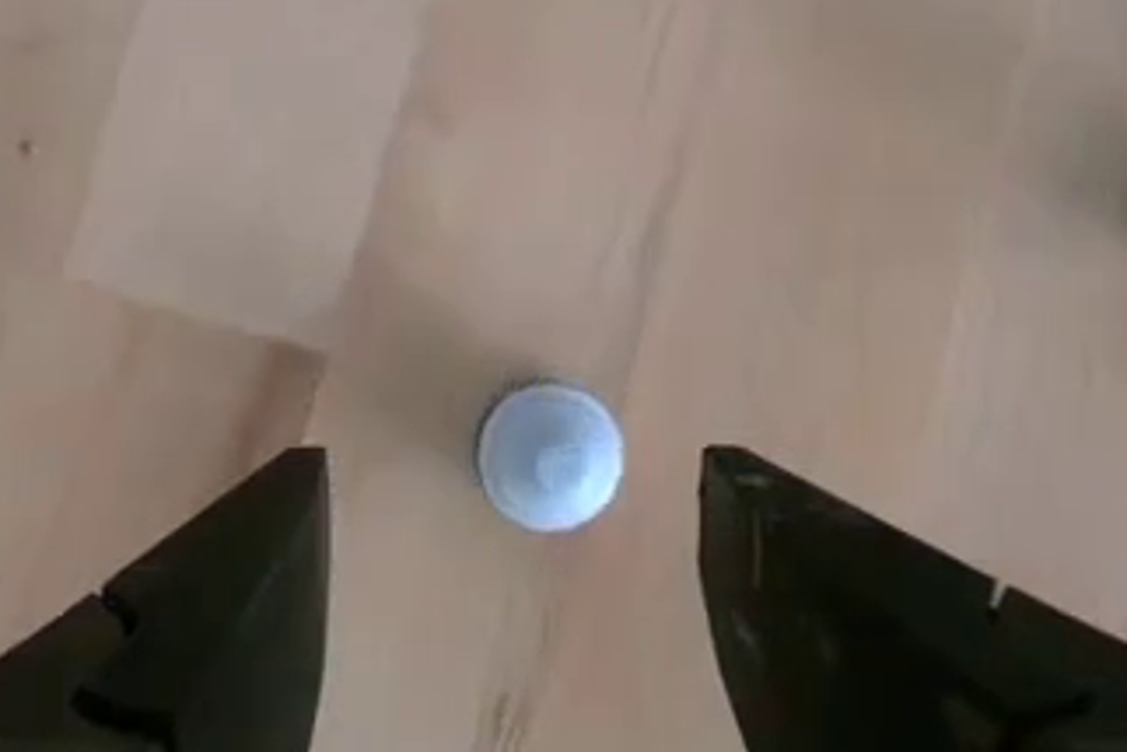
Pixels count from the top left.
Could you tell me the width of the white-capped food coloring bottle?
1.8 centimeters
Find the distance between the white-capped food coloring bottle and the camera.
13.1 centimeters
